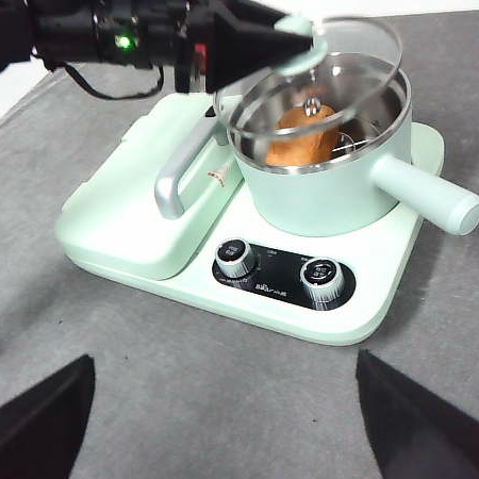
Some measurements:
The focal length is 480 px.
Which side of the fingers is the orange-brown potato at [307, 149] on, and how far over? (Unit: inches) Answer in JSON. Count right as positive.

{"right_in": 2.7}

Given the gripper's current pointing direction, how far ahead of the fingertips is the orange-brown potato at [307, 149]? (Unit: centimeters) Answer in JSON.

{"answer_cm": 29.5}

